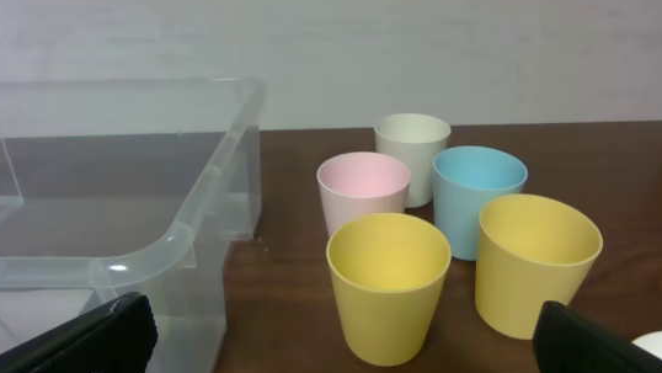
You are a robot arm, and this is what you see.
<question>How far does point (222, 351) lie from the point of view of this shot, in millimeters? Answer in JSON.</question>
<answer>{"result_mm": 284}</answer>
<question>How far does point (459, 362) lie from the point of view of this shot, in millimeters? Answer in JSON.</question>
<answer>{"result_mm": 269}</answer>
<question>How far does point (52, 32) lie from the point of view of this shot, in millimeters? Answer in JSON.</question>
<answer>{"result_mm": 522}</answer>
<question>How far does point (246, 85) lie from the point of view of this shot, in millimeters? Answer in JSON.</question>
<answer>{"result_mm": 377}</answer>
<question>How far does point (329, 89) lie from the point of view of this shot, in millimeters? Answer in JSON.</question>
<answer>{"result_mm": 571}</answer>
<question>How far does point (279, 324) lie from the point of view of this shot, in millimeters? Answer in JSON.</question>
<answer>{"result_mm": 302}</answer>
